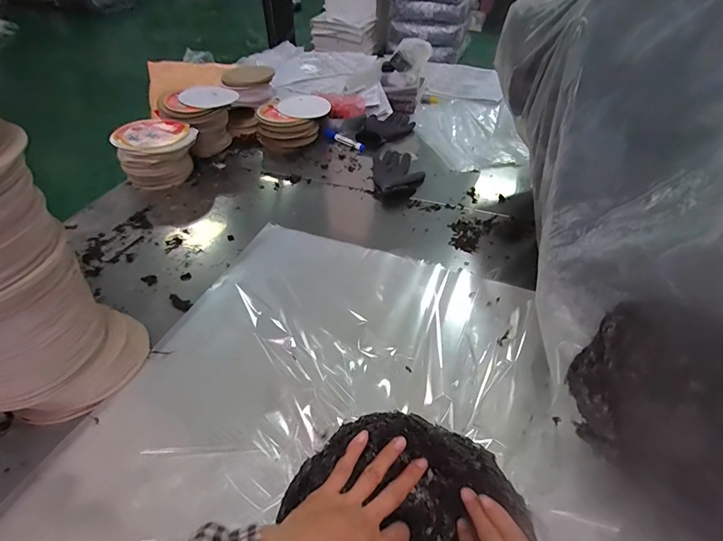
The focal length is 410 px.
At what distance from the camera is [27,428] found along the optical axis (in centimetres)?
50.6

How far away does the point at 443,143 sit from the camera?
1079 mm

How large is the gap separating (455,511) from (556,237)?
0.323 meters

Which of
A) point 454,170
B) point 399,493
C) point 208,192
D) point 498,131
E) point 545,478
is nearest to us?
point 399,493

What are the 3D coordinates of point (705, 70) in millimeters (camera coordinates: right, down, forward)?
(392, -228, 463)

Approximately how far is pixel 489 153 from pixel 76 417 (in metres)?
0.997

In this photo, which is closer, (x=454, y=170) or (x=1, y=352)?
(x=1, y=352)

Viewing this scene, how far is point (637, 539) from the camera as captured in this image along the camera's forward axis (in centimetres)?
39.8

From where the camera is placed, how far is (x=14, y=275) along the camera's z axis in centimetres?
37.2

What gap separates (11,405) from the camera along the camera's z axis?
1.473 feet

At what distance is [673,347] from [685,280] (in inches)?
2.62

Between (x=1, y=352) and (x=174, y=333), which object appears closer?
(x=1, y=352)

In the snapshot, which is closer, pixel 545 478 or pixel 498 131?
pixel 545 478

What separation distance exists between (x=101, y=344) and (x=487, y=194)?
78.3cm

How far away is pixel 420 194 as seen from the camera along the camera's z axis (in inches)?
35.64

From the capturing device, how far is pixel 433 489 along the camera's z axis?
15.39 inches

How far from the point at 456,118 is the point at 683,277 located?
0.934 m

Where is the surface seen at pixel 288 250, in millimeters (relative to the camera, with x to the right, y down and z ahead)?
(-130, -36, 727)

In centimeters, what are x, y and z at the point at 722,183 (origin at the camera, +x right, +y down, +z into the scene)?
(33.9, -8.1, 38.2)

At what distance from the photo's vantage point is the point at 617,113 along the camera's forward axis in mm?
514

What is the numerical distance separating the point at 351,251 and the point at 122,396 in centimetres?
40.1

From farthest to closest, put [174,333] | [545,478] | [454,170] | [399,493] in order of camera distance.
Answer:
[454,170] > [174,333] > [545,478] > [399,493]

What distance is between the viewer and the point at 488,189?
0.934 meters
